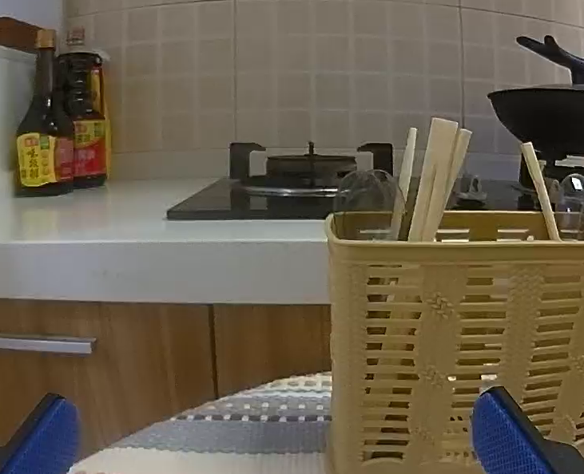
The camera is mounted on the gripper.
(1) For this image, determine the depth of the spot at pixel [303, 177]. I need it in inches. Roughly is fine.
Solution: around 25 inches
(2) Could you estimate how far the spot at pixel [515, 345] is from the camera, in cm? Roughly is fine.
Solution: around 22 centimeters
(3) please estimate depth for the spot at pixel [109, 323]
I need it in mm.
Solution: around 395 millimeters
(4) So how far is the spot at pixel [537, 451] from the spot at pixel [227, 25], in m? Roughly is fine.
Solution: around 0.95 meters
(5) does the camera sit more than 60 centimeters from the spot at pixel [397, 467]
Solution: no
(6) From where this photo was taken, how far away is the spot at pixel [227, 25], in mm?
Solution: around 895 millimeters
